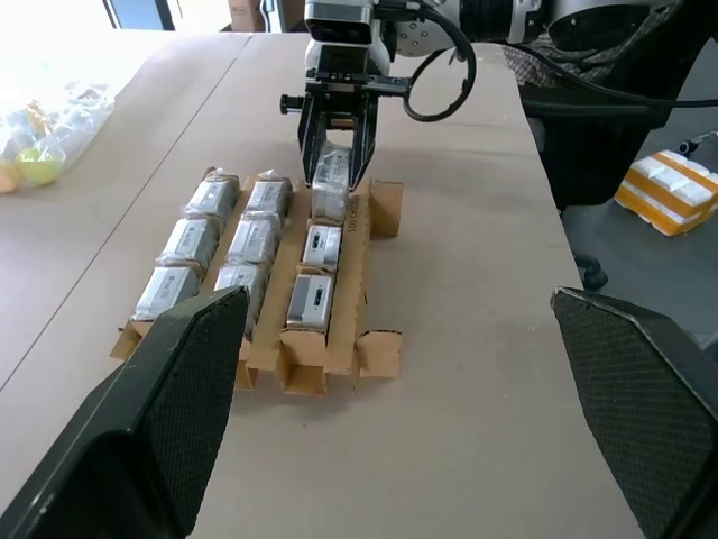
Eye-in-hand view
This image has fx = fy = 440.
**Question:** Which sits further from the lens, point (185, 511) or point (94, 134)?
**Answer:** Point (94, 134)

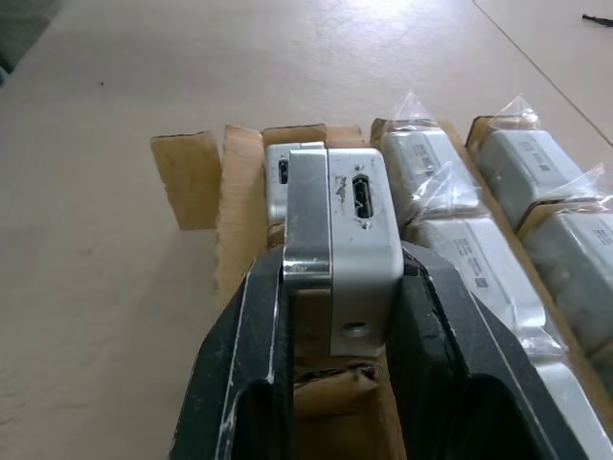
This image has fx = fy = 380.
**Question:** Which sits further from the lens, point (128, 20) or point (572, 307)?
**Answer:** Point (128, 20)

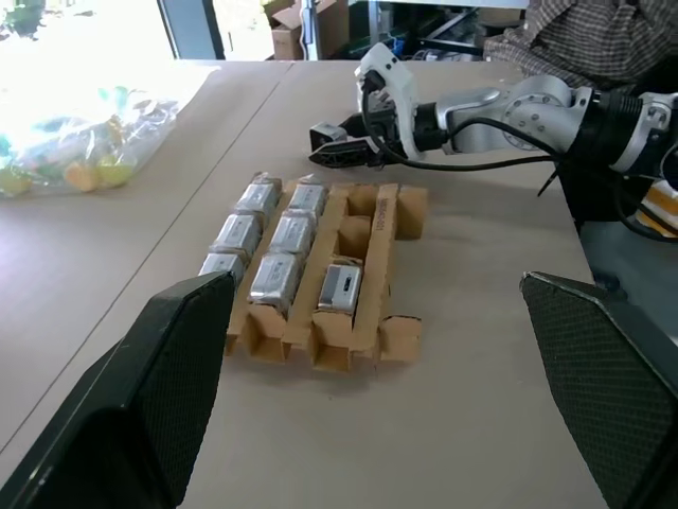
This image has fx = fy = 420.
**Question:** Which sits further from the lens, point (37, 378) or point (545, 228)?
**Answer:** Point (545, 228)

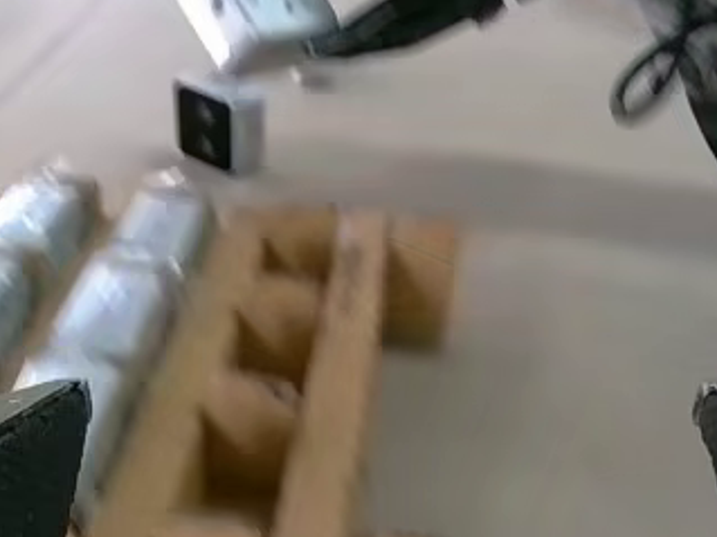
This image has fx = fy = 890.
**Question:** Which sits further from the lens, point (327, 511) or point (187, 286)?
**Answer:** Point (187, 286)

